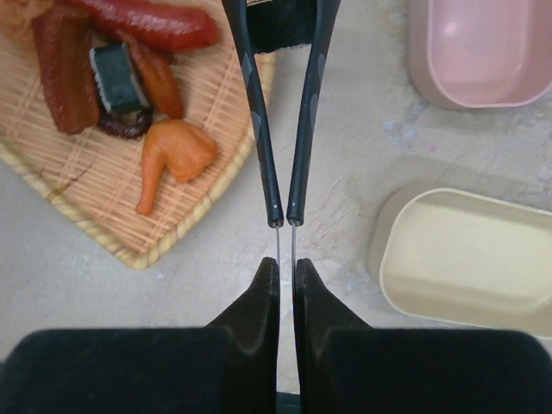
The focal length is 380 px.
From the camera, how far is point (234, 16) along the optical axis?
13.9 centimetres

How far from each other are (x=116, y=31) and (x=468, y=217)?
299 millimetres

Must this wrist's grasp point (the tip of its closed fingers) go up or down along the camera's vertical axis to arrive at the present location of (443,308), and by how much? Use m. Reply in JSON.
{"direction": "down", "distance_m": 0.059}

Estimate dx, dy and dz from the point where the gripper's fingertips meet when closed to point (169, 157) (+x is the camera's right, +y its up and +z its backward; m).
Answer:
(-0.078, 0.062, -0.114)

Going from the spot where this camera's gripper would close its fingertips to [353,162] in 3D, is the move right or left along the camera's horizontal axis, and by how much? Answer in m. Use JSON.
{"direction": "right", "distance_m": 0.057}

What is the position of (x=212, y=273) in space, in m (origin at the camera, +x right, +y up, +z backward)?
(-0.052, -0.056, -0.313)

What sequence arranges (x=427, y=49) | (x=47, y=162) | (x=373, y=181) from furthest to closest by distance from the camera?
(x=373, y=181) → (x=47, y=162) → (x=427, y=49)

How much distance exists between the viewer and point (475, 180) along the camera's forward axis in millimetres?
308

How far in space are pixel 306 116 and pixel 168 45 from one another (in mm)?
153

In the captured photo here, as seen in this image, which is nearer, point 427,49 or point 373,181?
point 427,49

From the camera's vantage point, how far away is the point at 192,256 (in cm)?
30.9

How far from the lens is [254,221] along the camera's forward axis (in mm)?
306

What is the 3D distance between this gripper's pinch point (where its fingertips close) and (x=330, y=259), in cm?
17.4

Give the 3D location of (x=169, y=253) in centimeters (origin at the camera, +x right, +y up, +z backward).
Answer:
(-8.6, -3.8, -30.8)

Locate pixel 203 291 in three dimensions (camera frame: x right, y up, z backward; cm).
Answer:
(-6.1, -7.1, -31.6)

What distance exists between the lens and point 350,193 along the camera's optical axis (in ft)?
1.00

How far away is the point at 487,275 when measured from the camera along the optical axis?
0.32 m

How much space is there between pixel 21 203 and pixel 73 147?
6.8 cm

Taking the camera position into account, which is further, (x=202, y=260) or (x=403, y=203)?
(x=202, y=260)

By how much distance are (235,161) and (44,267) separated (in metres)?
0.18

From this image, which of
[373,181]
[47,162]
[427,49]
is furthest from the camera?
[373,181]

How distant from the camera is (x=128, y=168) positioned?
0.919 ft

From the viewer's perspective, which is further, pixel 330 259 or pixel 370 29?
pixel 330 259

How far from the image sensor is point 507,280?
0.33m

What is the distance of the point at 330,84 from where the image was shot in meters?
0.29

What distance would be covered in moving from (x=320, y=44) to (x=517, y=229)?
26.9cm

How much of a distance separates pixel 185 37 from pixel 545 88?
24.9cm
